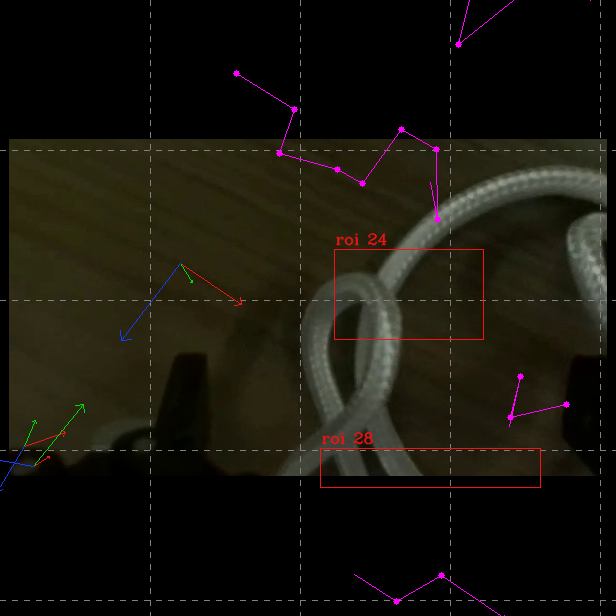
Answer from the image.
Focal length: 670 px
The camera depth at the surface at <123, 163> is 0.154 metres.
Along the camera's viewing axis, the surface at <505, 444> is 0.178 metres out.
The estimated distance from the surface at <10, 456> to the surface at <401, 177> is 0.104 metres.
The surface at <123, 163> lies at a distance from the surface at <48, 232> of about 0.025 metres.
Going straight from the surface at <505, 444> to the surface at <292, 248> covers 0.076 metres.
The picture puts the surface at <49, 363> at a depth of 0.165 metres.
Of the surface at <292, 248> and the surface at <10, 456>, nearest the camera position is the surface at <10, 456>.
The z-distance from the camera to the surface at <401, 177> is 0.159 metres.
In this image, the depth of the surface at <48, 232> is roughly 0.157 metres.
